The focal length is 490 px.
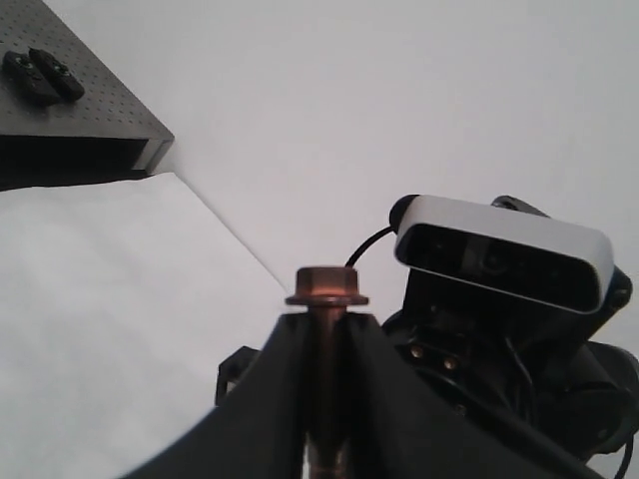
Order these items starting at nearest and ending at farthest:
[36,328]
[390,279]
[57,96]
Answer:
1. [36,328]
2. [57,96]
3. [390,279]

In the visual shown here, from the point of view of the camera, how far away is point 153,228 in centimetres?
72.5

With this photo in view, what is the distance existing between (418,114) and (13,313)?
21.79 inches

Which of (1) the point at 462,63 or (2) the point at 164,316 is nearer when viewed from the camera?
(2) the point at 164,316

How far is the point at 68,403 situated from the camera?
44.7cm

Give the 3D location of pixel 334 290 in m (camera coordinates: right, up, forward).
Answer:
(0.003, -0.017, 0.113)

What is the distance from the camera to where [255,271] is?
0.820m

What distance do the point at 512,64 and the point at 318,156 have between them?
306 mm

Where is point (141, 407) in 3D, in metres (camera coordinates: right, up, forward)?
(-0.177, -0.187, 0.492)

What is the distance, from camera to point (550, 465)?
0.164 m

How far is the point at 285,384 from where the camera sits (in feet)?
0.274

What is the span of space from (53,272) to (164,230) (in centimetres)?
20.7

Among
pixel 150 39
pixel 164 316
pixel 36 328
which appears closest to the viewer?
pixel 36 328

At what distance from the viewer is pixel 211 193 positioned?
2.850 ft

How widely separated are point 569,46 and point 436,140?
0.199m

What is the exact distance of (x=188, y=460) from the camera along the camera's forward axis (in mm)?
62

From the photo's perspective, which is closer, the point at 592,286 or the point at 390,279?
the point at 592,286

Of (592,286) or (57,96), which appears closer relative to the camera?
(592,286)

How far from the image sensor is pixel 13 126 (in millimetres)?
601

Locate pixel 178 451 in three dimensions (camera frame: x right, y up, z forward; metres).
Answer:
(-0.018, -0.030, 0.065)

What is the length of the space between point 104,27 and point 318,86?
430 millimetres

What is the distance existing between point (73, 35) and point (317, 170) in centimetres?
52.7

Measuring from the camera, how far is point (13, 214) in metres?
0.570
